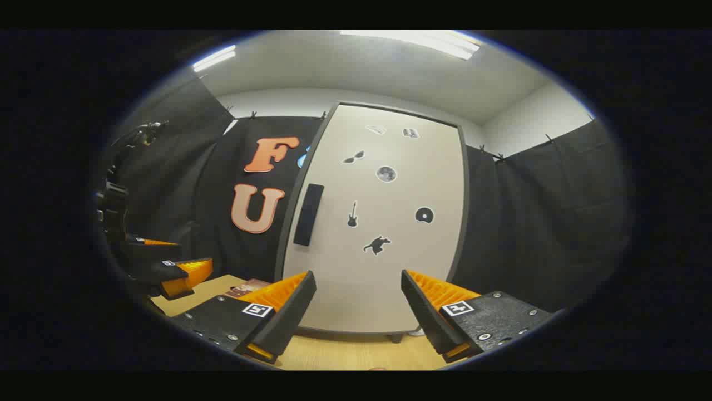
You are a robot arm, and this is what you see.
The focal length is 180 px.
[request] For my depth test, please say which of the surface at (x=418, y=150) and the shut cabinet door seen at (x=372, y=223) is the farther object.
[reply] surface at (x=418, y=150)
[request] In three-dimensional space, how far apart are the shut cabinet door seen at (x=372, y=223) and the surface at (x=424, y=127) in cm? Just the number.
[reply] 35.9
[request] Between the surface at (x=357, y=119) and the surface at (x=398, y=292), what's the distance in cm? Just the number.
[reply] 49.6
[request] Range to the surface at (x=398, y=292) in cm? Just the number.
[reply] 33.3
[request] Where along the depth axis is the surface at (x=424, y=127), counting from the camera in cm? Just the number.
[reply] 44.8
